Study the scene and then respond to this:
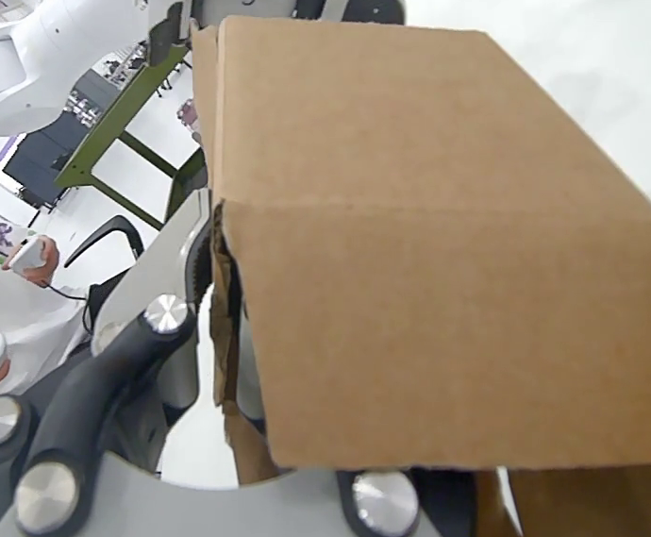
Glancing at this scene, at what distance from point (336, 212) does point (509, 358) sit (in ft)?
0.113

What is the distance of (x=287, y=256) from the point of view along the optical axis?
7.3 cm

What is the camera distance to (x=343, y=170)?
87mm

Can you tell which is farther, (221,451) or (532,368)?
(221,451)

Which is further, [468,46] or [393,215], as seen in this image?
[468,46]

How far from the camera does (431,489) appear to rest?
7.3 cm

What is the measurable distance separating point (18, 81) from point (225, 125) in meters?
0.423

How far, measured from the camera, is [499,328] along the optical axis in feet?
0.252

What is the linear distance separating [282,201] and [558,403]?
52 mm

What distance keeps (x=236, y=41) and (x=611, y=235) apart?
0.096 metres

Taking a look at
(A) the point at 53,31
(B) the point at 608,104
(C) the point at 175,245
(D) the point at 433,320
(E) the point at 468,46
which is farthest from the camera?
(A) the point at 53,31

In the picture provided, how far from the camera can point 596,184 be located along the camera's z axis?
0.094 m

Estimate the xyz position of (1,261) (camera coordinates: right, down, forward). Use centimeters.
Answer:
(-62.2, -0.3, 78.1)

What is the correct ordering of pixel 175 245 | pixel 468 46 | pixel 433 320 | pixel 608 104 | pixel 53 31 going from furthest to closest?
pixel 53 31, pixel 608 104, pixel 468 46, pixel 175 245, pixel 433 320

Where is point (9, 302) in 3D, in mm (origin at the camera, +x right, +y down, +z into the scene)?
(-577, 71, 758)

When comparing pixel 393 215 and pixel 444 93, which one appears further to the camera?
pixel 444 93

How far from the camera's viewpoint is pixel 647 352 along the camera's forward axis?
0.262 feet

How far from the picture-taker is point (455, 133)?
0.101m

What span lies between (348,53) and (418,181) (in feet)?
0.170

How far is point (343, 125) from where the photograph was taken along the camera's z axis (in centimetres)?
9.7

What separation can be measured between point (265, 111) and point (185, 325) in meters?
0.049

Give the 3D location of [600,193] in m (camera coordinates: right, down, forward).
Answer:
(0.052, -0.015, 0.092)

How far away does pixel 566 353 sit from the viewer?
0.079 m
